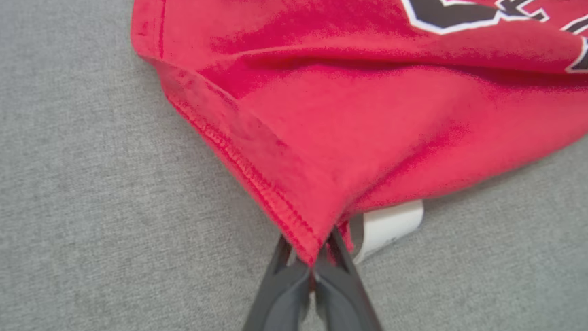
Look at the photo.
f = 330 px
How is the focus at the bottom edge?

Blurry at the gripper tips

If you measured straight from the spot @ (x=390, y=227) to point (x=431, y=71) with a ruler, what would you get? [millimeters]

83mm

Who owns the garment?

I can't tell from the photo who owns it.

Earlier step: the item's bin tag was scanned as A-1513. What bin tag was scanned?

The scanned bin tag was A-1513.

Distance of point (x=484, y=306) from the lens? [millimeters]

142mm

Depth estimate for the spot @ (x=390, y=227), please. [millimeters]

147mm

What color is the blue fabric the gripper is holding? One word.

Red

Which is closer: point (x=143, y=81), point (x=32, y=213)?

point (x=32, y=213)

